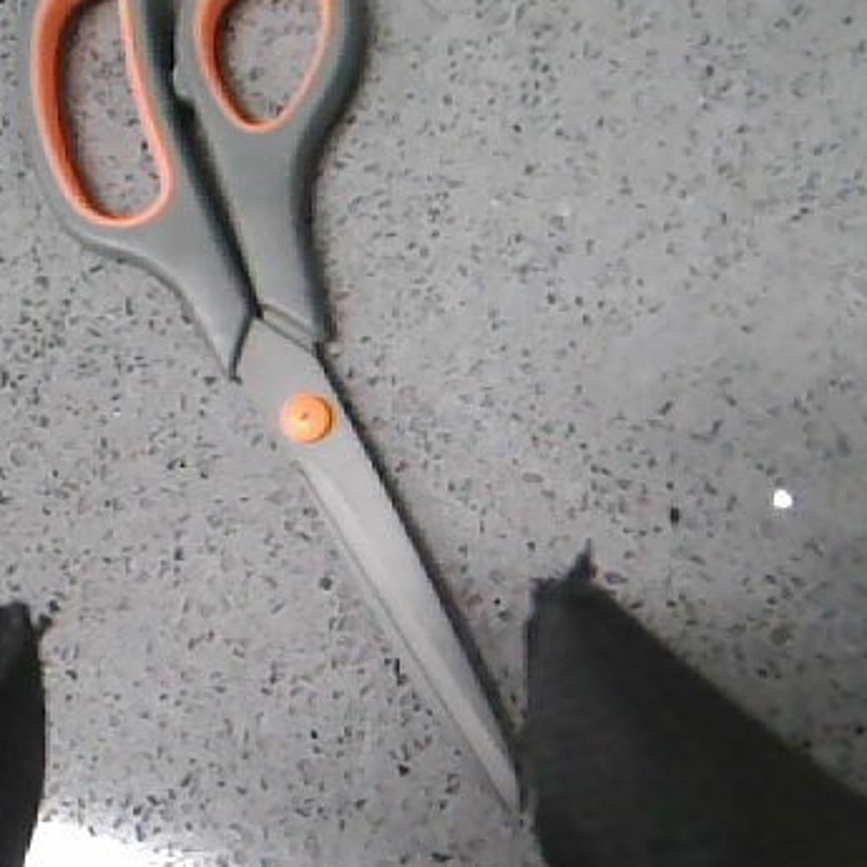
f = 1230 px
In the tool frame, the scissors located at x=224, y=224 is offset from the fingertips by 13 millimetres left, 4 millimetres up and 156 millimetres forward.
